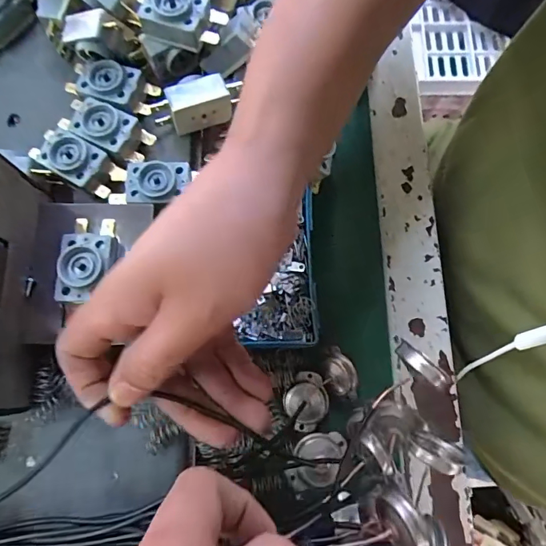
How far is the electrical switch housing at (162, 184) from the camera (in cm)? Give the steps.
Edge pixels: (126, 178), (191, 180)
Physical size ≈ 3.9 cm
Apparent size = sqrt((191 - 126)^2 + (180 - 178)^2) = 65 px
Focal length ≈ 430 px
Distance from the camera = focal length * physical size / apparent size = 430 * 3.9 / 65 = 25.8 cm
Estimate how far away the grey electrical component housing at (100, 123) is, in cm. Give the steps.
Edge pixels: (75, 110), (139, 142)
Physical size ≈ 4.5 cm
Apparent size = sqrt((139 - 75)^2 + (142 - 110)^2) = 72 px
Distance from the camera = focal length * physical size / apparent size = 430 * 4.5 / 72 = 26.9 cm
